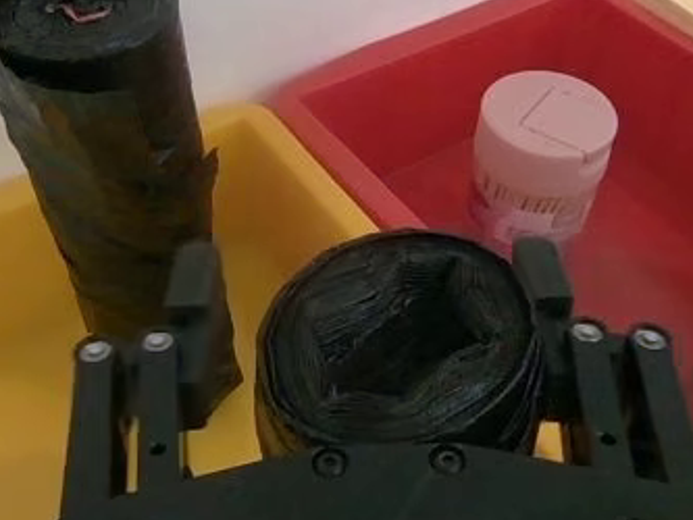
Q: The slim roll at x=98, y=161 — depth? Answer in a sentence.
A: Its depth is about 0.198 m.
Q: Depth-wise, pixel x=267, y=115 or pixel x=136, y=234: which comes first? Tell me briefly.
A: Should be pixel x=136, y=234.
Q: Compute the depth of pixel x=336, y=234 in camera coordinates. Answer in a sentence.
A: I'd say 0.289 m.
